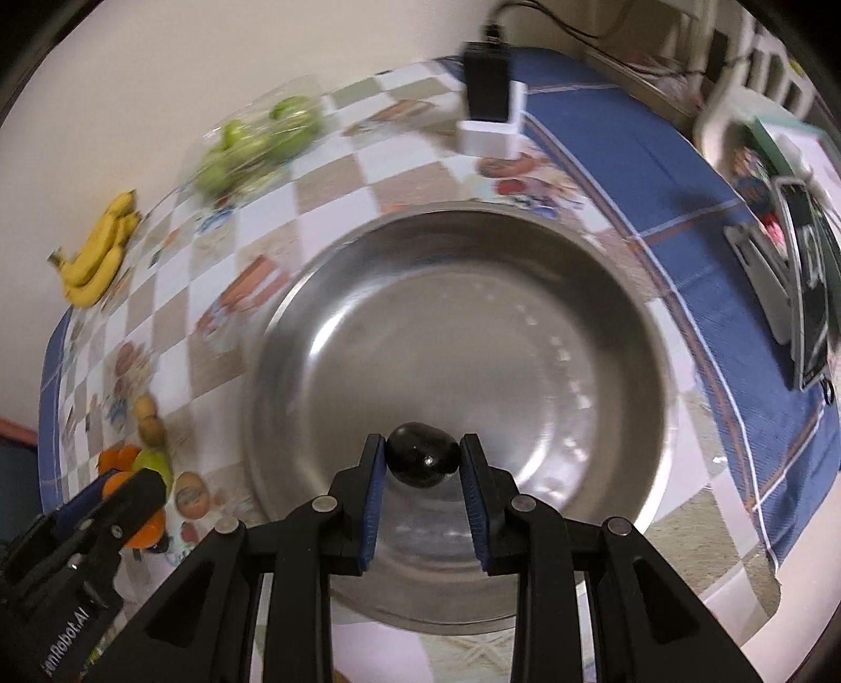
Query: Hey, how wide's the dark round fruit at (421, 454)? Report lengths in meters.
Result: 0.028 m
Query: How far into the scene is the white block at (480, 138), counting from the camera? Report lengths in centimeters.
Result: 21.4 cm
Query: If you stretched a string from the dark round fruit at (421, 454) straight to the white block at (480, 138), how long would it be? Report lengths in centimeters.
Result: 24.3 cm
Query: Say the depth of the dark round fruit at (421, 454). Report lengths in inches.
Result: 4.3 in
